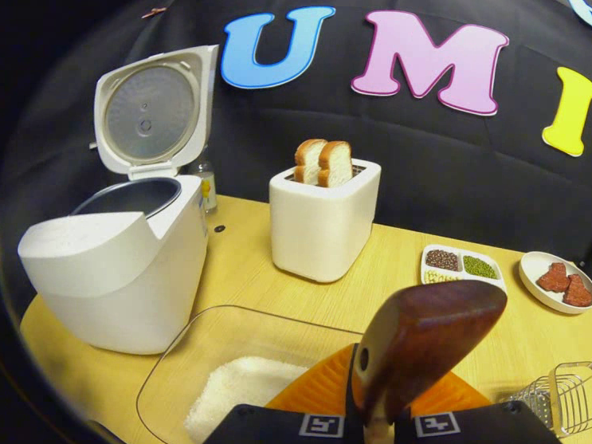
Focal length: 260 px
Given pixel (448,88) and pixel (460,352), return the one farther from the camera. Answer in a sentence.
Of the two, pixel (448,88) and pixel (460,352), the farther is pixel (448,88).
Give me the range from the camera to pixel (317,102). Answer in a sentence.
The camera sees pixel (317,102) at a depth of 56 centimetres.
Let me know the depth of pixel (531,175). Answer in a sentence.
Seen from the camera, pixel (531,175) lies at a depth of 43 centimetres.
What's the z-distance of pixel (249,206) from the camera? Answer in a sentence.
Relative to the camera, pixel (249,206) sits at a depth of 64 centimetres.
